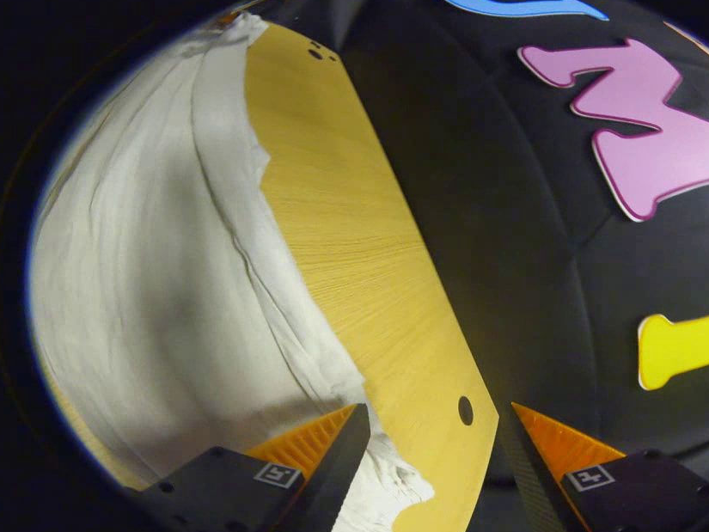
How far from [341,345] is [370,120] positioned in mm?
548

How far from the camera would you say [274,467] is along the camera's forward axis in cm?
6.7

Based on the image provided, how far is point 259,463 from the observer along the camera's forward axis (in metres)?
0.069

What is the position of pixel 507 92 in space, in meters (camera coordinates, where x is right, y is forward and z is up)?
(0.217, 0.318, 0.339)

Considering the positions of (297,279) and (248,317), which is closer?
(248,317)

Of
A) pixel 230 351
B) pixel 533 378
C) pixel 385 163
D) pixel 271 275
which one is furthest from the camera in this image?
pixel 385 163

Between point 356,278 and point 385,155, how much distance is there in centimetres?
36.6

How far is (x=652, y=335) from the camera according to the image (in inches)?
8.48

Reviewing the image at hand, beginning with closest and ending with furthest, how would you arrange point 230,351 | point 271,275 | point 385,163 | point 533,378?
point 230,351 → point 271,275 → point 533,378 → point 385,163

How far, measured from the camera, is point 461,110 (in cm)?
38.8

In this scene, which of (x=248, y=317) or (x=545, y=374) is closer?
(x=248, y=317)

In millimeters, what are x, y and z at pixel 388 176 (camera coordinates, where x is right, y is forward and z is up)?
(58, 508, 197)

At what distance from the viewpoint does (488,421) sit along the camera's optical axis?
0.421m

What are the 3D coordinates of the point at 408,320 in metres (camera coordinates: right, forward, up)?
(0.070, 0.351, -0.081)

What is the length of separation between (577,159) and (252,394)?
48.4cm

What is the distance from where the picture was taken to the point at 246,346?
0.161m

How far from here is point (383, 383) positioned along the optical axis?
24.9 cm

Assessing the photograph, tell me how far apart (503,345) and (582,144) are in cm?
42.8

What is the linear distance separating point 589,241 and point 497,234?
154 millimetres

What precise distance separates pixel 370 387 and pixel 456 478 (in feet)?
0.723

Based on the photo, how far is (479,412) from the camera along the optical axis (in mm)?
409

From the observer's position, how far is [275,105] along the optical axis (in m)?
0.293

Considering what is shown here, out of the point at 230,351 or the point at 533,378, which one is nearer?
the point at 230,351
